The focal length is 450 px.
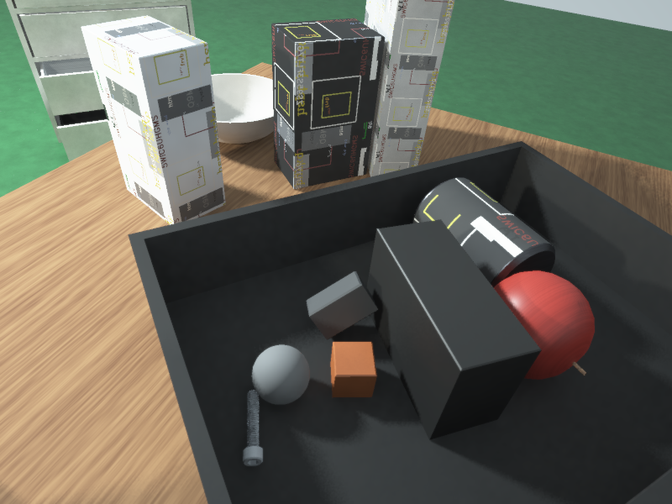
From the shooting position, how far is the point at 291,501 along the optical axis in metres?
0.270

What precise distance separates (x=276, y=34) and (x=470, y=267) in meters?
0.304

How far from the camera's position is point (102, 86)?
408mm

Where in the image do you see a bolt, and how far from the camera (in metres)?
(253,433), 0.290 metres

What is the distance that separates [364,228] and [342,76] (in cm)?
15.5

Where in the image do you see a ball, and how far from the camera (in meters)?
(280, 375), 0.292 meters

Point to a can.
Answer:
[486,230]

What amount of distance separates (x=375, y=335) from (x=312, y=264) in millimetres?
97

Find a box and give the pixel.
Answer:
[324,98]

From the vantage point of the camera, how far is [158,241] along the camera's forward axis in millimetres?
333

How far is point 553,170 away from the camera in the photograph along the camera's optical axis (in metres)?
0.449

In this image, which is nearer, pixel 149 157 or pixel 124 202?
pixel 149 157

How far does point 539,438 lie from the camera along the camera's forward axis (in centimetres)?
31.0

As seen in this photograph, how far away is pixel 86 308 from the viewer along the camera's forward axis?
0.369 m

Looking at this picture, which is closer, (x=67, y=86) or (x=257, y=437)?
(x=257, y=437)

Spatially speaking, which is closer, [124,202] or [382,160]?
[124,202]

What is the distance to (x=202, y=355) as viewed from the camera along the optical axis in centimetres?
34.0

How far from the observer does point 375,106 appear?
0.513 meters

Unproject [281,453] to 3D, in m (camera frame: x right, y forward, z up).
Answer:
(-0.035, 0.290, -0.130)

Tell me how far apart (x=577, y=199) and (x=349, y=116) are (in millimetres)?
245

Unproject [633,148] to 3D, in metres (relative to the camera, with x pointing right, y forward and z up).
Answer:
(1.358, 2.050, 0.473)
